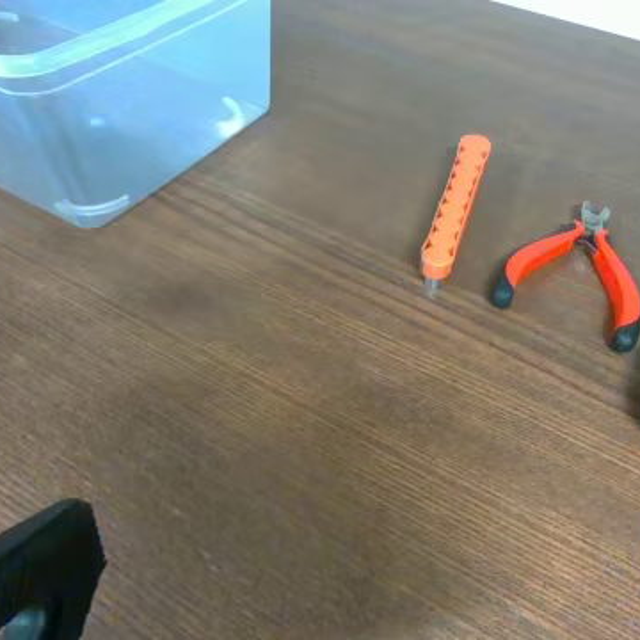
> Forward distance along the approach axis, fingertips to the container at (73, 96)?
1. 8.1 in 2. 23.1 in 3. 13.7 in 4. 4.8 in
1.
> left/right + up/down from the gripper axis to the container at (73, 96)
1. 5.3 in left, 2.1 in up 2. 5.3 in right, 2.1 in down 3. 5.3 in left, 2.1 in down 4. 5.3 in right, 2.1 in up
1.
